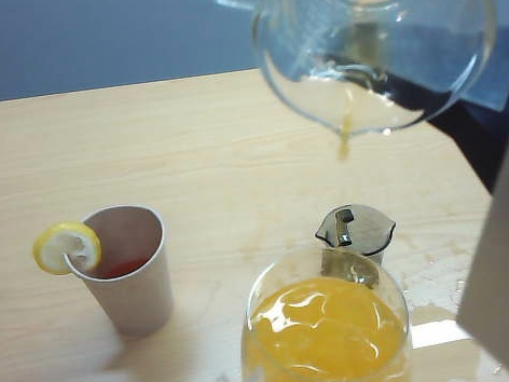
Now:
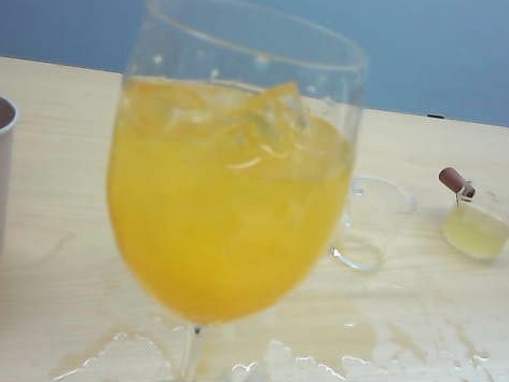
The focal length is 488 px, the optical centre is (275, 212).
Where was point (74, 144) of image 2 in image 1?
[201, 180]
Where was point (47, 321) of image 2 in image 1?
[216, 371]
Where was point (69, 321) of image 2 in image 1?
[231, 369]
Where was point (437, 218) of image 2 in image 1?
out of view
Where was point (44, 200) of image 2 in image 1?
[191, 250]
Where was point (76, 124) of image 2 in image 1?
[198, 156]
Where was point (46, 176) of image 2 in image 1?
[187, 224]
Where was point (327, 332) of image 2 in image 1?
[434, 354]
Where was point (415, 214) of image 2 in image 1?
out of view
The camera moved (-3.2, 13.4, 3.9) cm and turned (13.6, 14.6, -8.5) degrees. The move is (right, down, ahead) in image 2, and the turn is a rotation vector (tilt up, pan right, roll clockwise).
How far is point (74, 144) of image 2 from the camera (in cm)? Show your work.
Match in image 1: (201, 180)
Lens distortion: small
Without the rotation = (201, 180) rotated by (-13.6, -14.6, 8.5) degrees = (61, 277)
Disparity in y = 277 − 144 = 133 px
Pixels from centre = 277 − 212 = 65 px
Depth = (focal length × move down − pixels from centre × move ahead) ÷ disparity = (488 × 13.4 − 65 × 3.9) ÷ 133 = (6539.2 − 253.5) ÷ 133 = 6285.7 ÷ 133 = 47.3 cm
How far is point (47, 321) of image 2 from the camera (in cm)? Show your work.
Match in image 1: (216, 371)
Lens distortion: small
Without the rotation = (216, 371) rotated by (-13.6, -14.6, 8.5) degrees = (29, 509)
Disparity in y = 509 − 321 = 188 px
Pixels from centre = 509 − 212 = 297 px
Depth = (focal length × move down − pixels from centre × move ahead) ÷ disparity = (488 × 13.4 − 297 × 3.9) ÷ 188 = (6539.2 − 1158.3) ÷ 188 = 5380.9 ÷ 188 = 28.6 cm
